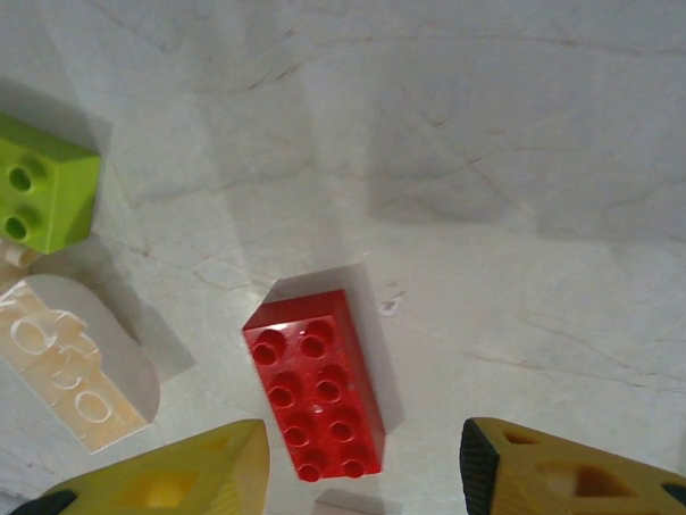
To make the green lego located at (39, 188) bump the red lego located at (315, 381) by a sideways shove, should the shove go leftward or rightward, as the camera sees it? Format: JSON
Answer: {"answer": "rightward"}
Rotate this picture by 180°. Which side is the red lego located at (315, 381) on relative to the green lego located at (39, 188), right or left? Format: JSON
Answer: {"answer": "left"}
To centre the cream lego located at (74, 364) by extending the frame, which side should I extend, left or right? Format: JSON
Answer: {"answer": "left"}
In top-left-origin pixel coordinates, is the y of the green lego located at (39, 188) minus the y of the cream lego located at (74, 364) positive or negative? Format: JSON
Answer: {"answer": "negative"}
